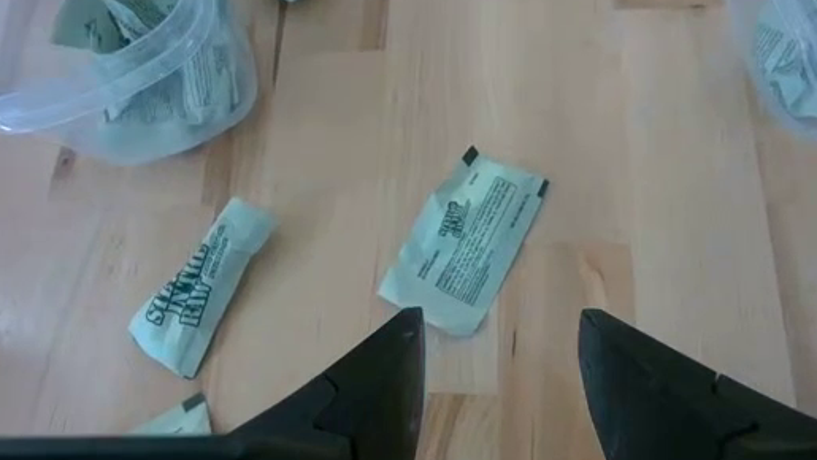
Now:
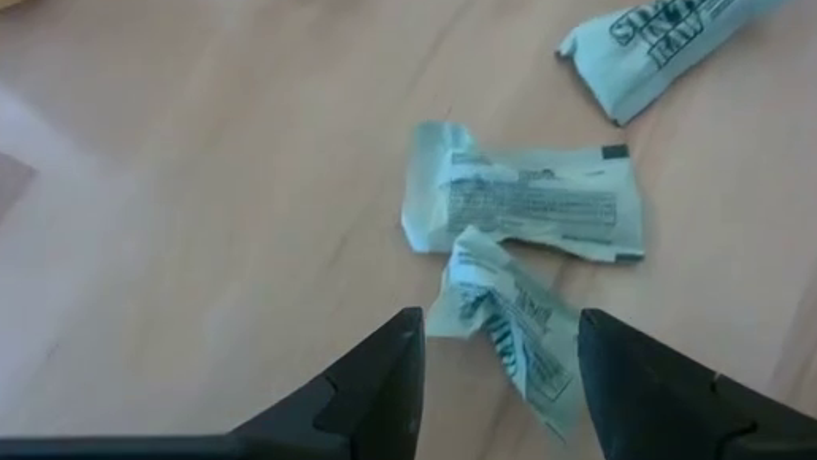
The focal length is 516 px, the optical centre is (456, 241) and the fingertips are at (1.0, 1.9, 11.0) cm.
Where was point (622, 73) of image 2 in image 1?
[170, 342]
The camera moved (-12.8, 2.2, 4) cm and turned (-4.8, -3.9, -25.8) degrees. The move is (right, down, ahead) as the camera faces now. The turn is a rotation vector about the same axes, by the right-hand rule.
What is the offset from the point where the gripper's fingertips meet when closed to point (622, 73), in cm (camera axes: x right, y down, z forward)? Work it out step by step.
In image 1: (170, 342)
Lens distortion: small
Corrected for the turn = (170, 342) rotated by (4.8, 3.9, 25.8) degrees = (209, 175)
Parallax in x = 209 - 622 = -413 px
Pixels from centre = 209 - 456 = -247 px
Depth = (focal length × move right - pixels from centre × move ahead) / parallax = (516 × (-12.8) - (-247) × 4) / (-413) = (-6604.8 - (-988)) / (-413) = -5616.8 / (-413) = 13.6 cm
Right of the camera = (x - centre x) × depth / focal length = (622 - 456) × 13.6 / 516 = 4.4 cm
Down from the camera = (y - centre y) × depth / focal length = (73 - 241) × 13.6 / 516 = -4.4 cm
From the fingertips = (right, down, depth) - fingertips = (4.4, -4.4, 13.6) - (1.0, 1.9, 11.0) = (3.4, -6.3, 2.6) cm
Between the fingers? no
